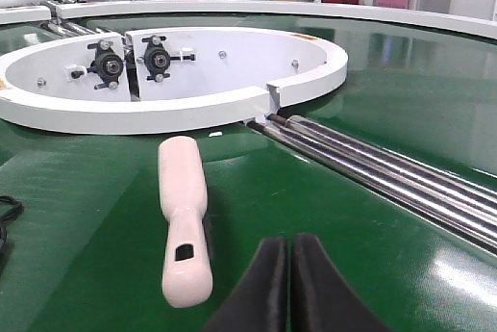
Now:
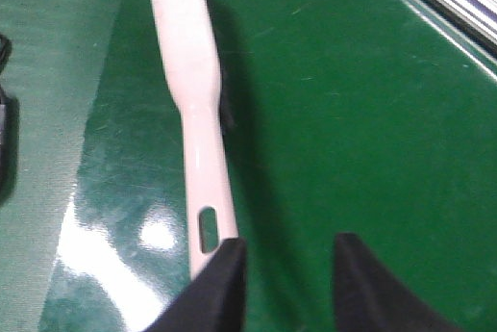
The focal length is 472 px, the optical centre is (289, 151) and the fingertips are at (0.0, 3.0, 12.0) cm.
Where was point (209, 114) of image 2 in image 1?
[193, 211]
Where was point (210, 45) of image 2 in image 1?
[201, 182]
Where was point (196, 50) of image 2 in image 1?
[189, 183]
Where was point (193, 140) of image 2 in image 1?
[178, 221]
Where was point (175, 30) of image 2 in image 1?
[174, 174]
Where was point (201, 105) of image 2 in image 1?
[188, 207]
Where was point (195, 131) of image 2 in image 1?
[180, 218]
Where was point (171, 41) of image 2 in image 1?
[169, 180]
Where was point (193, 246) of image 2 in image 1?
[168, 261]
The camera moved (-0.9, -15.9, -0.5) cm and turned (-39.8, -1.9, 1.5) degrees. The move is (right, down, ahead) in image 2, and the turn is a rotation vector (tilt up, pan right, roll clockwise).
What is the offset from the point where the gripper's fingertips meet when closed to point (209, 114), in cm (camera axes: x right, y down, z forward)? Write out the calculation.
Match in image 1: (193, 211)
Lens distortion: small
Without the rotation = (193, 211) rotated by (39.8, 1.9, -1.5) degrees = (192, -146)
Parallax in y = -146 − 114 = -260 px
Pixels from centre = -146 − 151 = -297 px
Depth = (focal length × move down − pixels from centre × move ahead) / parallax = (472 × (-15.9) − (-297) × (-0.5)) / (-260) = (-7504.8 − 148.5) / (-260) = -7653.3 / (-260) = 29.4 cm
Right of the camera = (x − centre x) × depth / focal length = (209 − 289) × 29.4 / 472 = -5.0 cm
Down from the camera = (y − centre y) × depth / focal length = (114 − 151) × 29.4 / 472 = -2.3 cm
Offset = (right, down, depth) − fingertips = (-5.0, -2.3, 29.4) − (0.0, 3.0, 12.0) = (-5.0, -5.3, 17.4) cm
Between the fingers? no
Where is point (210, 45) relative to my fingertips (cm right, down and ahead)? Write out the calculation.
Match in image 1: (201, 182)
Lens distortion: small
Without the rotation = (201, 182) rotated by (39.8, 1.9, -1.5) degrees = (195, -188)
Parallax in y = -188 − 45 = -233 px
Pixels from centre = -188 − 151 = -339 px
Depth = (focal length × move down − pixels from centre × move ahead) / parallax = (472 × (-15.9) − (-339) × (-0.5)) / (-233) = (-7504.8 − 169.5) / (-233) = -7674.3 / (-233) = 32.9 cm
Right of the camera = (x − centre x) × depth / focal length = (210 − 289) × 32.9 / 472 = -5.5 cm
Down from the camera = (y − centre y) × depth / focal length = (45 − 151) × 32.9 / 472 = -7.4 cm
Offset = (right, down, depth) − fingertips = (-5.5, -7.4, 32.9) − (0.0, 3.0, 12.0) = (-5.5, -10.4, 20.9) cm
Between the fingers? no
